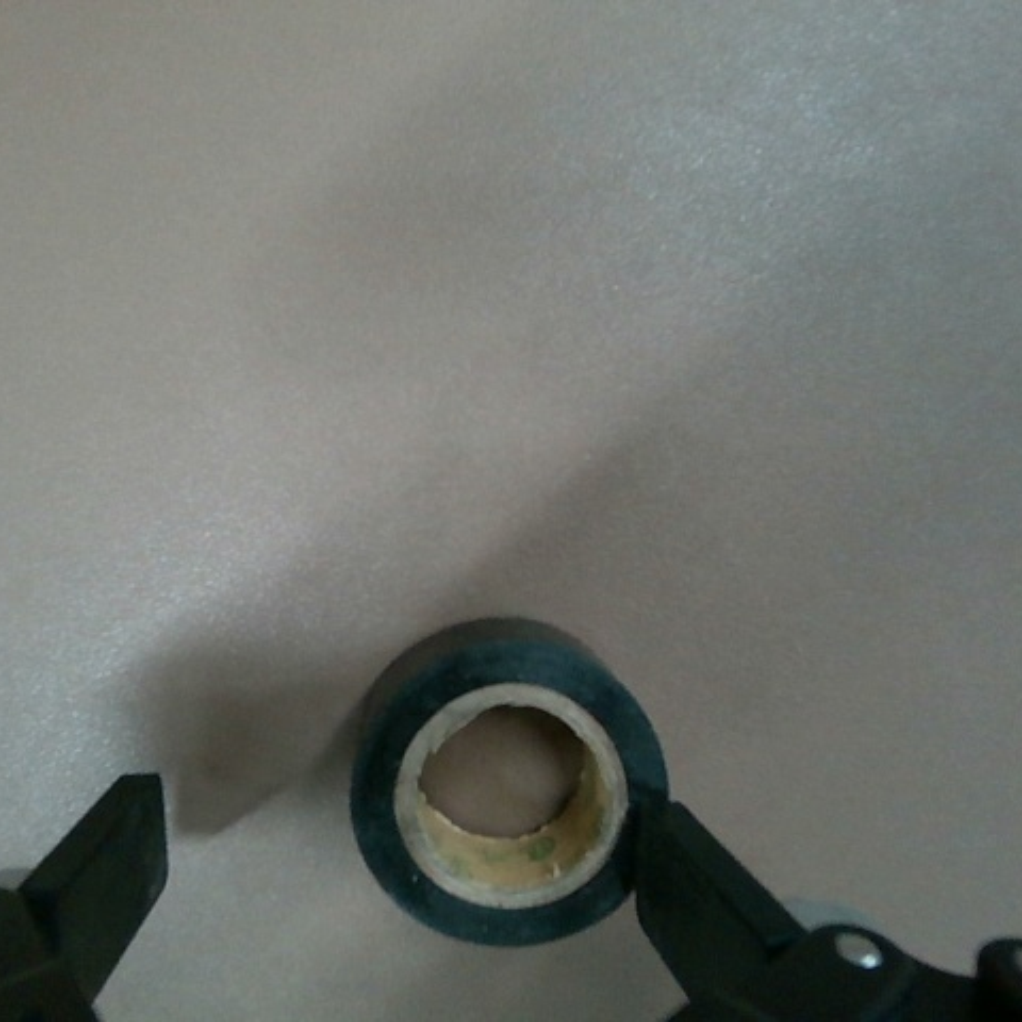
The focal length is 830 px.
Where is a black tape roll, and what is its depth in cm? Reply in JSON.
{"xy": [529, 888], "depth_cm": 13.5}
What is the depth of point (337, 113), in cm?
13.8
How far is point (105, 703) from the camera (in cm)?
14.9
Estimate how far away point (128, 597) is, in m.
0.147
